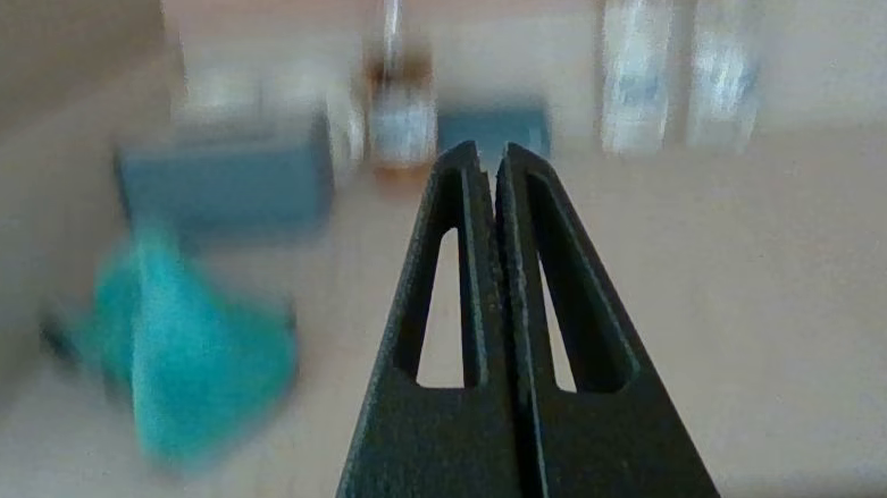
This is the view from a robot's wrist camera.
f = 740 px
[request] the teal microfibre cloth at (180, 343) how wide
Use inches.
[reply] 3.2
